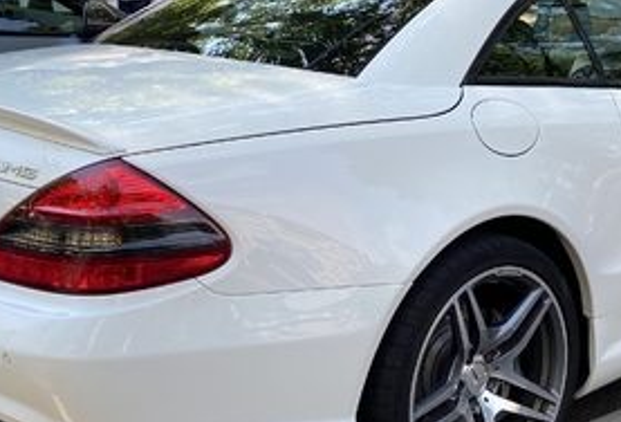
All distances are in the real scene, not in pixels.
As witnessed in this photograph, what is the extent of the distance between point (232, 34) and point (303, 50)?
35 cm

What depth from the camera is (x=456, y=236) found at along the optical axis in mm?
2457

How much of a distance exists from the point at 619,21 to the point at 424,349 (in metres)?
1.32

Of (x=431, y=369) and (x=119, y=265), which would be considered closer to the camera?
(x=119, y=265)

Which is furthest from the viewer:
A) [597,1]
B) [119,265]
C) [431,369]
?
[597,1]

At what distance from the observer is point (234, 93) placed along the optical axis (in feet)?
8.17

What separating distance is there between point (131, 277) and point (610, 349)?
1442 mm

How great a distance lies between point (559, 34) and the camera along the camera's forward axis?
9.78 feet

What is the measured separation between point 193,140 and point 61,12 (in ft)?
9.22

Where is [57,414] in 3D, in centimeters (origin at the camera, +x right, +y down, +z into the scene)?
(-50, 40, 218)

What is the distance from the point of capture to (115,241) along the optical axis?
2.16 meters

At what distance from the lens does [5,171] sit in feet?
7.59

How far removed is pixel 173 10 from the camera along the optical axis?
139 inches

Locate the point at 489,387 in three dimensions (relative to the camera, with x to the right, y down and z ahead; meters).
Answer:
(0.46, 0.45, 2.71)

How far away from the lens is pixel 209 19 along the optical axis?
3.28 m

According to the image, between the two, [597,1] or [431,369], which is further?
[597,1]

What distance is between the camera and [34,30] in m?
4.66

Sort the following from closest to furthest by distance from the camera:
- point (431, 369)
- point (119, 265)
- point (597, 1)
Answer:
point (119, 265) → point (431, 369) → point (597, 1)

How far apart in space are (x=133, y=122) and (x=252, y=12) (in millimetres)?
1026

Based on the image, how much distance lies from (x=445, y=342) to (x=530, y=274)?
0.95 feet

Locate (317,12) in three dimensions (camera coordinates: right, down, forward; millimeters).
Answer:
(20, -567, 3023)

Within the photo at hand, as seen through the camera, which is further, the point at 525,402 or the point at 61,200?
the point at 525,402

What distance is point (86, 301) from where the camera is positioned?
216cm
